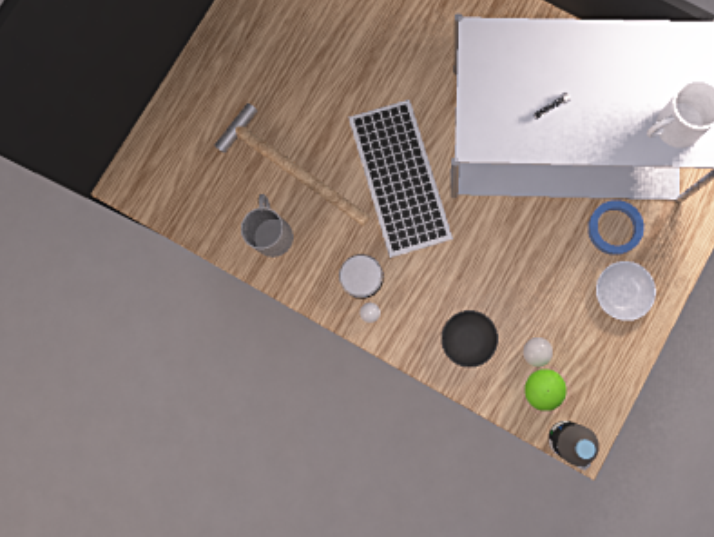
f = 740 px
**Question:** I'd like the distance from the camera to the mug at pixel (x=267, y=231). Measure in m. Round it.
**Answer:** Maybe 1.5m.

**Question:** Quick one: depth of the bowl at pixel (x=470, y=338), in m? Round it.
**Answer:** That's 1.4m.

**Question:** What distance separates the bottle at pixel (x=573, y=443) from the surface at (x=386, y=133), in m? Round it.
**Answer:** My estimate is 0.7m.

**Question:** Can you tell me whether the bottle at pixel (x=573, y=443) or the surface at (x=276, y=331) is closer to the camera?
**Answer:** The bottle at pixel (x=573, y=443), by the look of it.

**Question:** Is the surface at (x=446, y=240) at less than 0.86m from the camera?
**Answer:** No.

